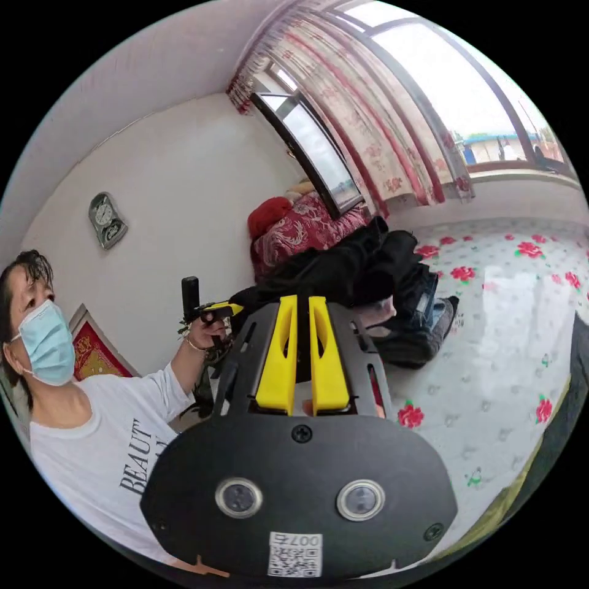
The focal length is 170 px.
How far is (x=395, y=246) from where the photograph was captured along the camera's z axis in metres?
0.363
